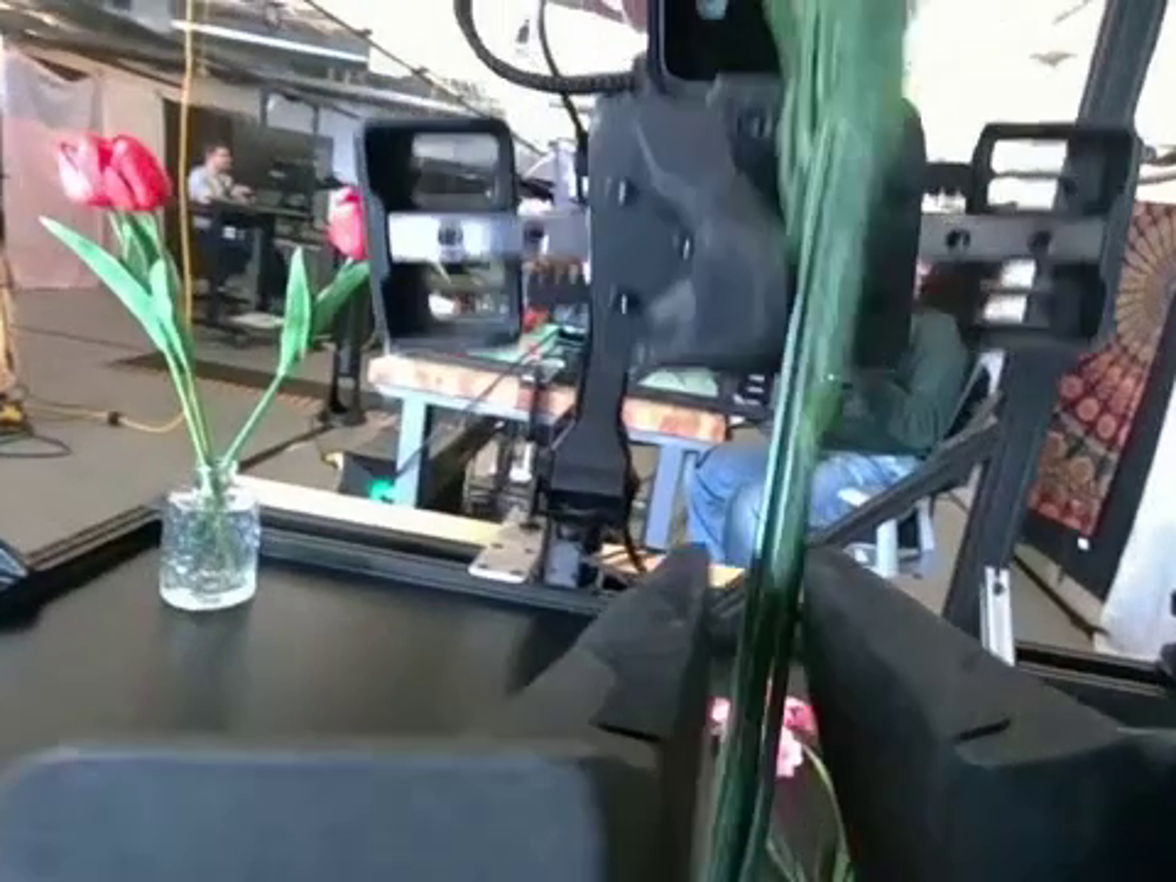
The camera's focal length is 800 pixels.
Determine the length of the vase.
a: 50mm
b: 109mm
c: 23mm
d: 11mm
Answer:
b: 109mm
